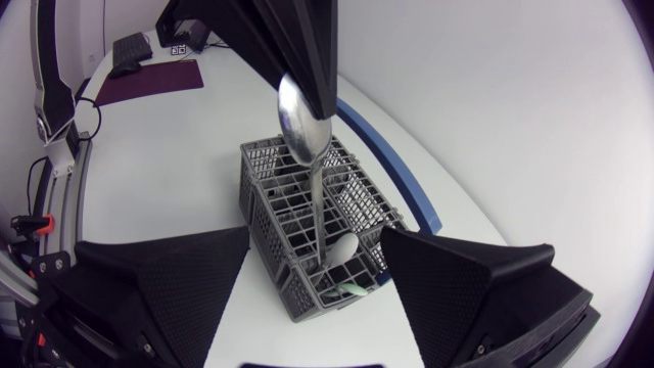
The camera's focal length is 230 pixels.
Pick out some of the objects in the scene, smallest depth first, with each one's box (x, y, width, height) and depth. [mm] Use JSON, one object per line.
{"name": "gray cutlery basket", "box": [239, 136, 167, 186], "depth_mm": 245}
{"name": "dark red mat", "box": [96, 59, 107, 46], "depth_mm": 597}

